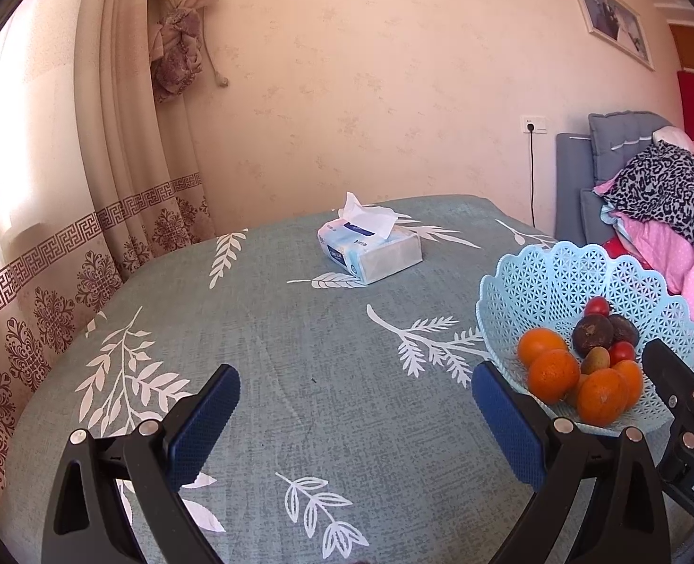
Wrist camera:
does the spot at (308, 209) sit further than 3000 millimetres away from the lens
Write 1 for yes and 0 for no.
0
Find the grey-green leaf-print tablecloth and give the pixel.
(264, 349)
What's the additional depth of the spot at (165, 237) compared with the spot at (461, 247)? Use millimetres. A rough figure will do.
333 millimetres.
Relative to the camera, is the spot at (316, 357) farther off than the tissue pack @ (371, 250)? Write 1 for yes and 0 for no.
0
The spot at (161, 302) to the basket @ (548, 278), how far? Use millimetres. A rough figure will do.
528 millimetres.
